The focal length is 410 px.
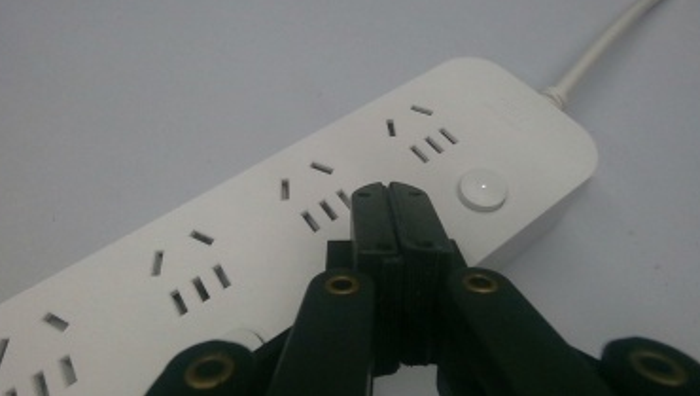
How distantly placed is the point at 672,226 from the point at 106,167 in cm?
22.8

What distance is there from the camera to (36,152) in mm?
178

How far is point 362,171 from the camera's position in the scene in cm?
13.2

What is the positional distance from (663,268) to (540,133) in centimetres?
6.7

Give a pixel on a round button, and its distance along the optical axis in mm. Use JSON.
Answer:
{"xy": [483, 190], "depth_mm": 126}

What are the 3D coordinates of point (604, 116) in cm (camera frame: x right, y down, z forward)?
(11.4, -3.7, 18.5)

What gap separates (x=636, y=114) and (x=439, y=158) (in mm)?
115

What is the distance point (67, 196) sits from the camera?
0.544 ft

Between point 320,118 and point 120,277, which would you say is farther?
point 320,118

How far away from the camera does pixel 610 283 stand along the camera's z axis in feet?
0.477

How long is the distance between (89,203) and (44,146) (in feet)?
0.140

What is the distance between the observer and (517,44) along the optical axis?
0.211m

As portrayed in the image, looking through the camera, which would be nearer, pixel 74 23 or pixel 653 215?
pixel 653 215

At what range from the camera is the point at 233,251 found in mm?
118

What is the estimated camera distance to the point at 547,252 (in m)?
0.151

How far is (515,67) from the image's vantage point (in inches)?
7.96

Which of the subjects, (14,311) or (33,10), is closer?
(14,311)

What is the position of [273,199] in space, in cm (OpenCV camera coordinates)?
(-2.4, 0.1, 12.7)
